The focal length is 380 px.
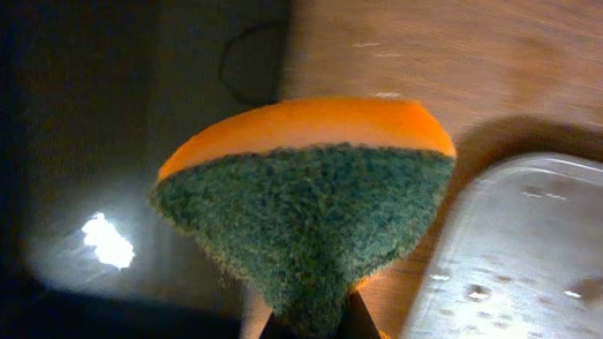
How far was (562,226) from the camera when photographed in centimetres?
23.0

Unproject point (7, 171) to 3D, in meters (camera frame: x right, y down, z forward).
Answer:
(-0.191, 0.001, 0.254)

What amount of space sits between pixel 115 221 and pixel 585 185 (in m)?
0.306

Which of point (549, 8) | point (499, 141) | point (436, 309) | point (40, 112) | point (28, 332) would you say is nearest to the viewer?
point (549, 8)

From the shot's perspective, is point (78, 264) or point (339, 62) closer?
point (339, 62)

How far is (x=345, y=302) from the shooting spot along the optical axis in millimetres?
75

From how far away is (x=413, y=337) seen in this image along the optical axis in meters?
0.273

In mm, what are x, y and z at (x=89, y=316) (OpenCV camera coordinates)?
(-162, 113, 296)

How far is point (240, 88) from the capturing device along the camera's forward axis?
22.1 cm

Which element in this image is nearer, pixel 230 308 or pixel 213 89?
pixel 213 89

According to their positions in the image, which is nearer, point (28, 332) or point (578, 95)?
point (578, 95)

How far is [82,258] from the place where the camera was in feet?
0.910

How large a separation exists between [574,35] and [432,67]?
0.077 m

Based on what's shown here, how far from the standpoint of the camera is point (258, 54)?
213mm

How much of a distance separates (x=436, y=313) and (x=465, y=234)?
0.066 meters

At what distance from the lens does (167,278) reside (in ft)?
0.906

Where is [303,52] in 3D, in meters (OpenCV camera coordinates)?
(0.002, -0.066, 0.211)

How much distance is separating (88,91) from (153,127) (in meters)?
0.043

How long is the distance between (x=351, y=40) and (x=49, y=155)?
0.204 m

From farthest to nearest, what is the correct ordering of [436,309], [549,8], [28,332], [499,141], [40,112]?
[28,332] > [436,309] > [40,112] > [499,141] > [549,8]

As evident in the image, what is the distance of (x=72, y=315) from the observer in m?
0.295

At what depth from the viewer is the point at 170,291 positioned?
280mm

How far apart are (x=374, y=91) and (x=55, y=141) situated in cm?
20.2
